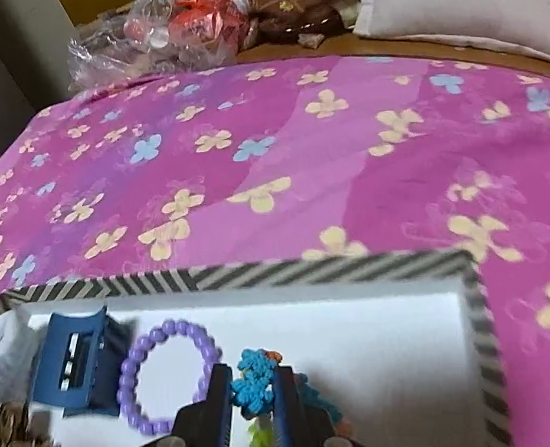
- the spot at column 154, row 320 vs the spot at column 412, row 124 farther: The spot at column 412, row 124
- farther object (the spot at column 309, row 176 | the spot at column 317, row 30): The spot at column 317, row 30
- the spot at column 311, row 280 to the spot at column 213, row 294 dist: 57 mm
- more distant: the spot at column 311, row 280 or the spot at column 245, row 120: The spot at column 245, row 120
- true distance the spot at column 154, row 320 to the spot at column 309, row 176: 144 mm
